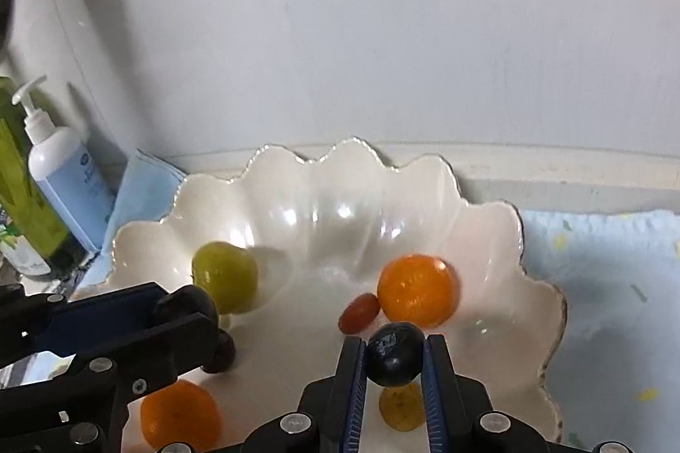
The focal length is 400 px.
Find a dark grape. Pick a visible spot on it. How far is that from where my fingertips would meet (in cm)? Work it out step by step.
Where the fingertips would meet: pixel (396, 348), depth ≈ 12.9 cm
Dark grape: pixel (394, 353), depth ≈ 11.3 cm
Forward = object depth - fingertip depth = 11.3 - 12.9 = -1.6 cm
Right of the fingertips ≈ -0.1 cm
Down from the fingertips ≈ -0.3 cm
Distance = √(forward² + right² + down²) = √((-1.6)² + (-0.1)² + (-0.3)²) = 1.6 cm
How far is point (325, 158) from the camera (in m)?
0.27
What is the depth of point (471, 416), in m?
0.08
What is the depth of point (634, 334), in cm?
20.9
